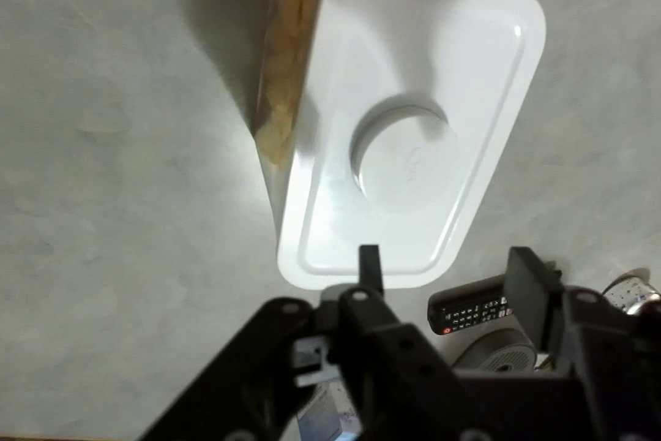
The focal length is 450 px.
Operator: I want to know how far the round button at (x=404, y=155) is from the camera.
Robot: ~8.1 in
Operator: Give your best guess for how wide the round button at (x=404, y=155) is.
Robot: ~2.0 in
